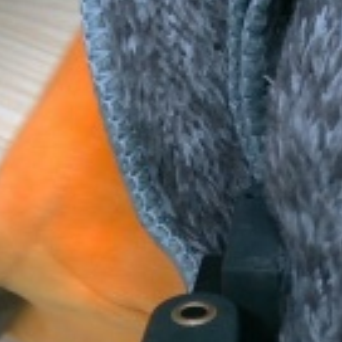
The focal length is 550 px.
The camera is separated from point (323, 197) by eight centimetres.
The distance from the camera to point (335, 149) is eight centimetres.
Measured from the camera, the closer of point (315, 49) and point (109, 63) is point (315, 49).
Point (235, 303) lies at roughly seven centimetres from the camera.
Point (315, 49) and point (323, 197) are two centimetres apart.
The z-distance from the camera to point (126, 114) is ten centimetres.
